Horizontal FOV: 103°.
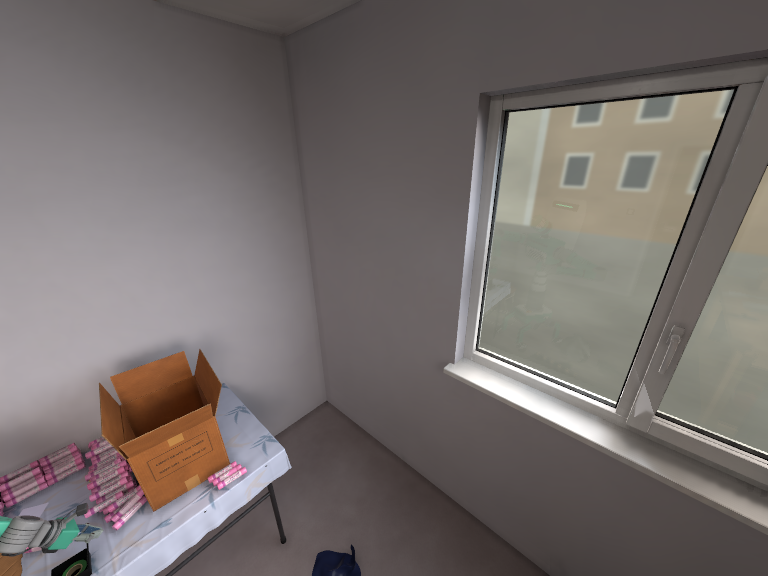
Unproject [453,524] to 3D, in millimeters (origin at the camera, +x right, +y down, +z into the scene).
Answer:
(400, 1361, 1752)

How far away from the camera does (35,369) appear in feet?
4.157

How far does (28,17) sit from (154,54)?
35.4 centimetres

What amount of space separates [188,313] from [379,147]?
1.329 m

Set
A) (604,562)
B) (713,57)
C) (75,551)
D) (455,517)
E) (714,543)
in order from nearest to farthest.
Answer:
(713,57), (714,543), (75,551), (604,562), (455,517)

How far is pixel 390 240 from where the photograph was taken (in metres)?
1.572

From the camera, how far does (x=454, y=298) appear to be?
1.411 m

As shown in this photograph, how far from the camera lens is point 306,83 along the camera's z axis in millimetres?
1637

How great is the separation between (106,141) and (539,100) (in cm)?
167.9

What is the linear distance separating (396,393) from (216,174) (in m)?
1.618

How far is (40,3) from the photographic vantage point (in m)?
1.045

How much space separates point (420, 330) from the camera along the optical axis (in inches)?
63.91

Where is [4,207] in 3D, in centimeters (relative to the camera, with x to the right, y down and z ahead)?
(-137.2, -29.1, 110.0)

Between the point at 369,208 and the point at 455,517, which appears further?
the point at 455,517

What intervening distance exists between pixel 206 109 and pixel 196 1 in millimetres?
395

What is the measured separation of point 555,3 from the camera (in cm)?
86.4

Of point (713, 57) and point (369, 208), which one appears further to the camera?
point (369, 208)

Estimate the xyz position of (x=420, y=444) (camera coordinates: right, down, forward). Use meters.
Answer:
(0.232, 0.994, 1.933)

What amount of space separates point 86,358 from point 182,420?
0.686 meters

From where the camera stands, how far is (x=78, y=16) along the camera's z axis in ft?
3.650

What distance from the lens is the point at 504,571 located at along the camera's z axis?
1551 mm

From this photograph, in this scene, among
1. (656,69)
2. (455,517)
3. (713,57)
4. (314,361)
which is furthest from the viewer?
(314,361)

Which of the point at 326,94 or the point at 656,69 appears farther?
the point at 326,94
